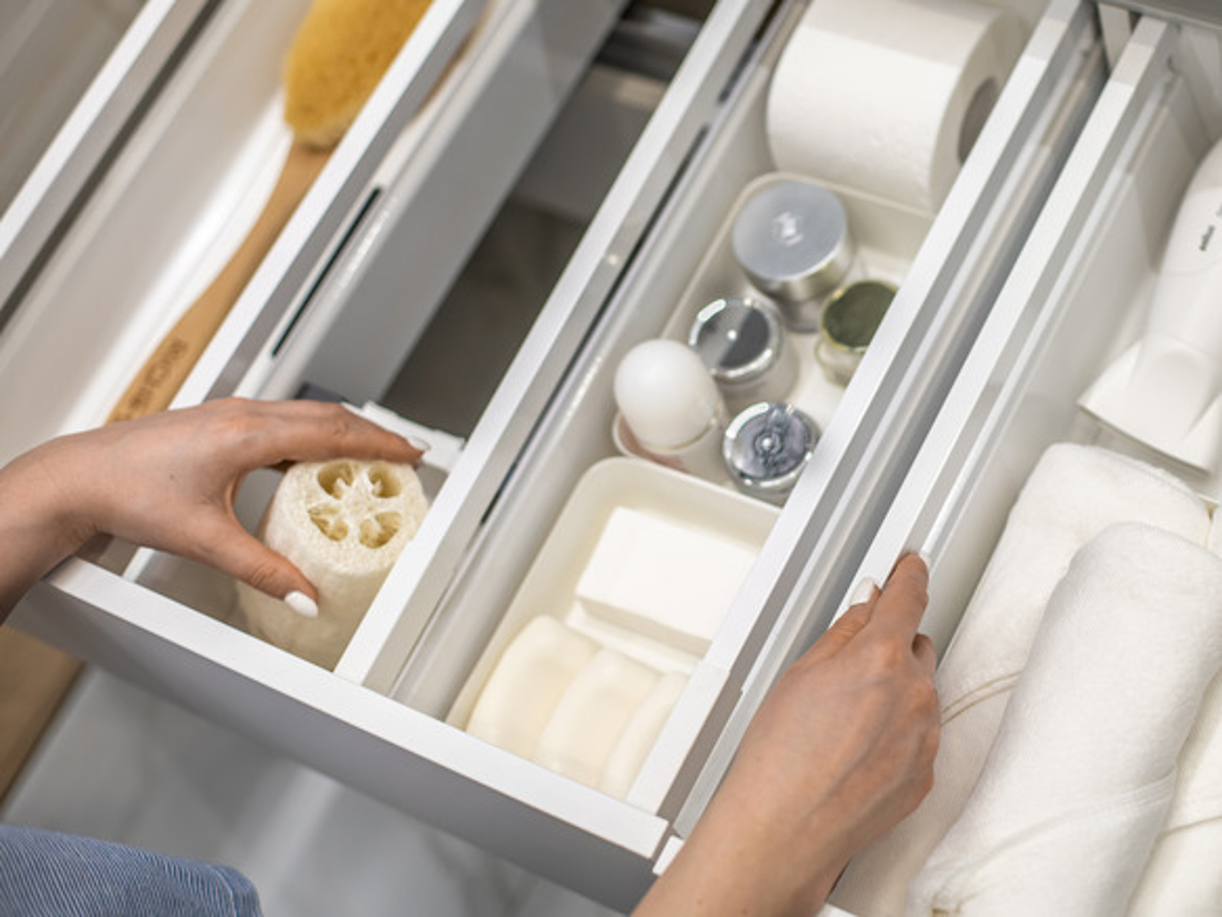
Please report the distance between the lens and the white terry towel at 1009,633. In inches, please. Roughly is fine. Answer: About 34in.
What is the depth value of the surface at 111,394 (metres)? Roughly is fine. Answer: Roughly 1.06m from the viewpoint.
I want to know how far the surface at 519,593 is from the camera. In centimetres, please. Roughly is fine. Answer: I'd say 94cm.
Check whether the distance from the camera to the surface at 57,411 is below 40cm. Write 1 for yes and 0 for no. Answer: 0
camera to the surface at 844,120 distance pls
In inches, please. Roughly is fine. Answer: Its depth is about 39in.
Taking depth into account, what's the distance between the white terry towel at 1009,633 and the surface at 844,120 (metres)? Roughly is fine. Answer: About 0.28m apart.
